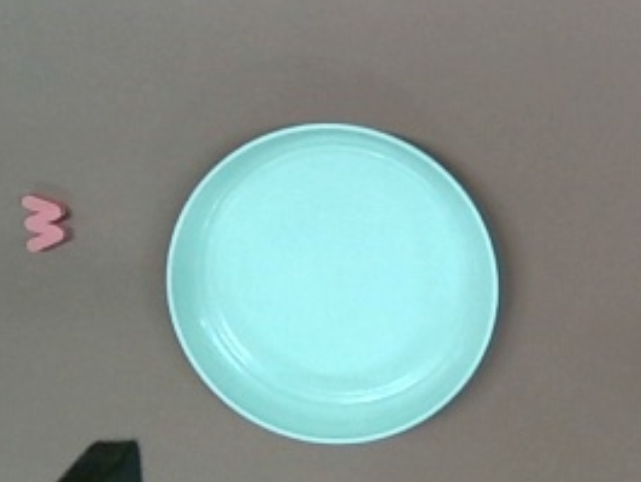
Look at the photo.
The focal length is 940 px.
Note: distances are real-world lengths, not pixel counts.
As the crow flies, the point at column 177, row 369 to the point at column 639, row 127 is 13.0 inches.
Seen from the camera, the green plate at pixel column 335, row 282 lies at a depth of 23.4 inches.
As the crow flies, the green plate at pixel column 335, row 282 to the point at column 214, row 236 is 3.1 inches.
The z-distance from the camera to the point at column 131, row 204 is 24.1 inches.
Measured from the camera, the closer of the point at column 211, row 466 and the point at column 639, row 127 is the point at column 639, row 127.
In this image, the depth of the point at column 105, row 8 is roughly 22.9 inches.
